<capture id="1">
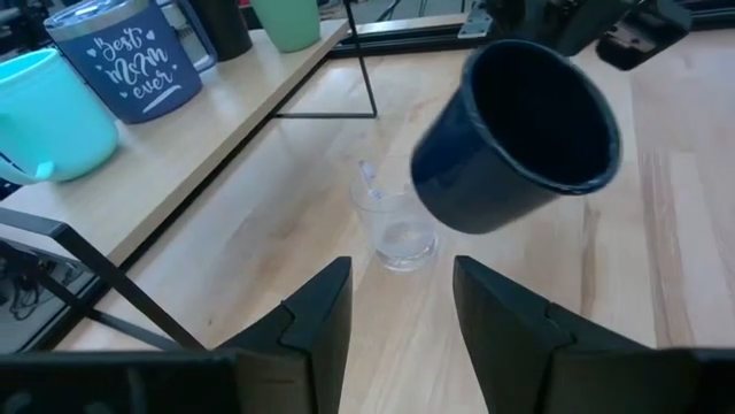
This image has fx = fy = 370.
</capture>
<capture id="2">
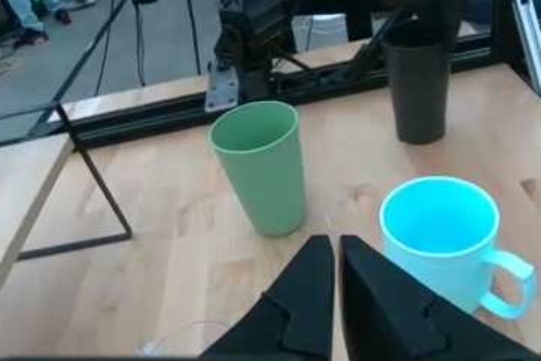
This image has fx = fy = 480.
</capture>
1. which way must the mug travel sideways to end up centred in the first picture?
right
